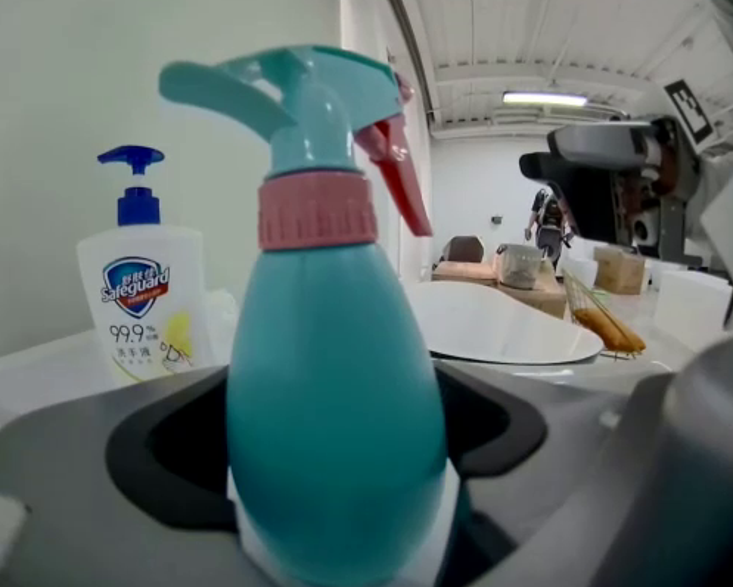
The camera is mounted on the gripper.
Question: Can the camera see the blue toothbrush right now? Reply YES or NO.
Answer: NO

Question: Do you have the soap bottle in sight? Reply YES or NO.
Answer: YES

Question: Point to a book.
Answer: no book visible

